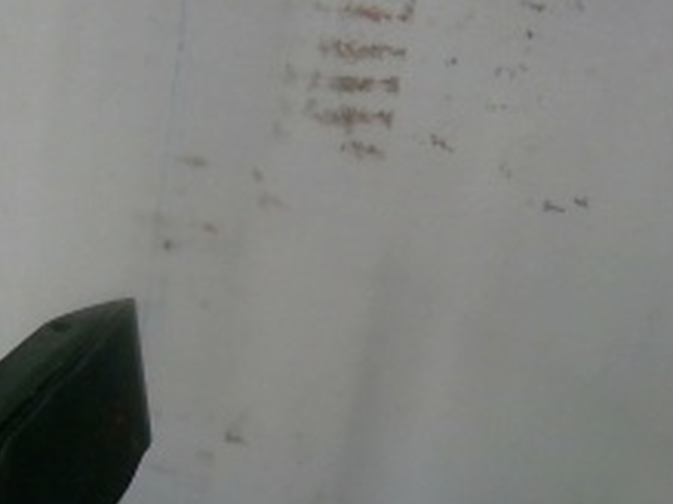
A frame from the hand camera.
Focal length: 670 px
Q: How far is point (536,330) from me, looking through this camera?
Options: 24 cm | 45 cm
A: 24 cm
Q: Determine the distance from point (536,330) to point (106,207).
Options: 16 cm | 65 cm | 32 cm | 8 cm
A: 16 cm
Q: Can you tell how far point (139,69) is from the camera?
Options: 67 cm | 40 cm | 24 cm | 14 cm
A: 24 cm
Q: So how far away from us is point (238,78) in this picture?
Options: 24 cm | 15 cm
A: 24 cm
